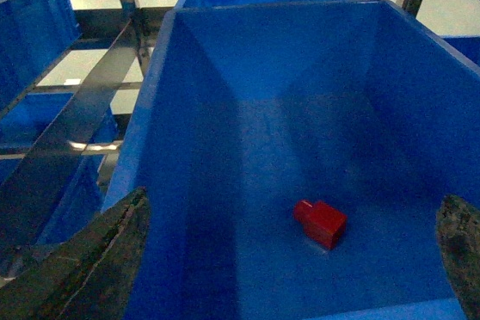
Exceeds 0.1 m in width: the red block? Yes or no?
no
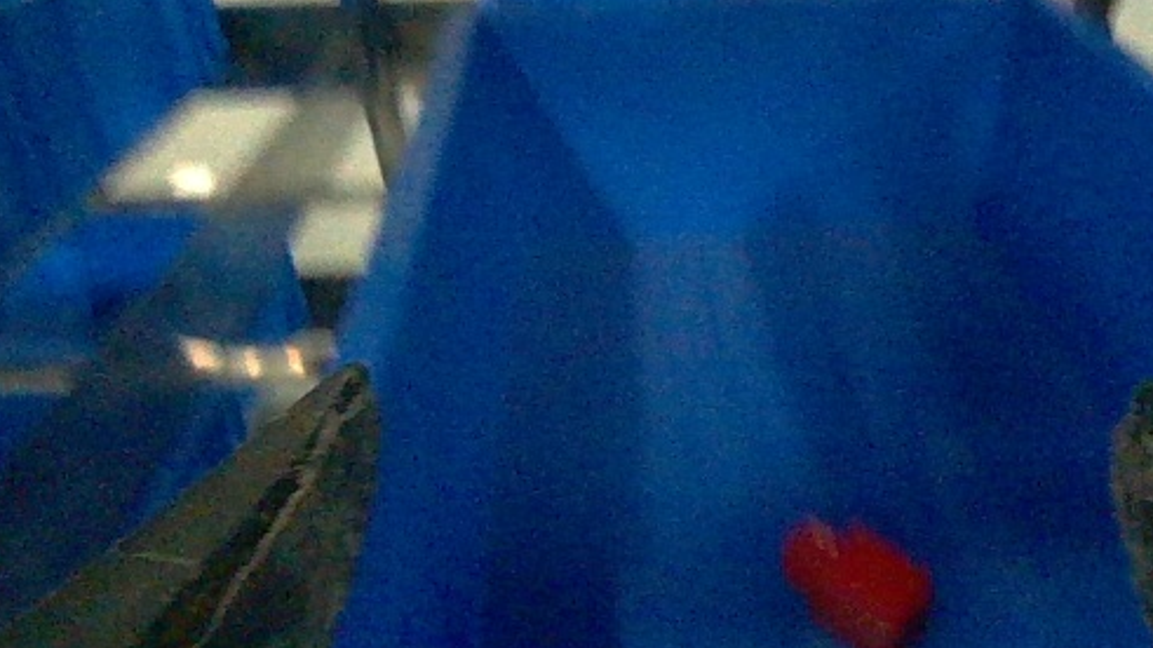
Exceeds 0.09 m in width: the red brick? Yes or no?
no
